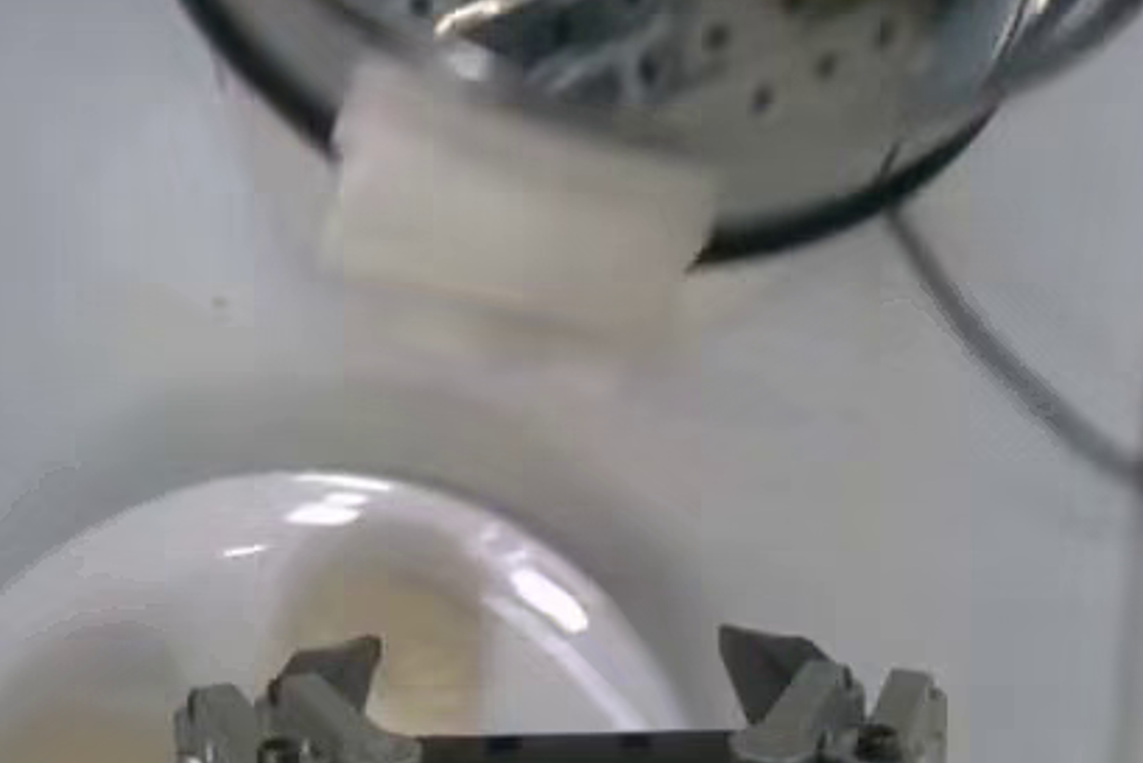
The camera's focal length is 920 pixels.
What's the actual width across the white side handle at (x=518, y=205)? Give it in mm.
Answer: 41 mm.
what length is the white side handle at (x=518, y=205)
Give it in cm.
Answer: 7.9 cm.
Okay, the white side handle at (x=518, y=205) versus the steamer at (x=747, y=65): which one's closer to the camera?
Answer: The white side handle.
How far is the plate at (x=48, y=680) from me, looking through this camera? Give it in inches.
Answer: 13.2 in.
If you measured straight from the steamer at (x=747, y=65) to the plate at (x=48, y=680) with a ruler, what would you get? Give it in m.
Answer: 0.318 m.
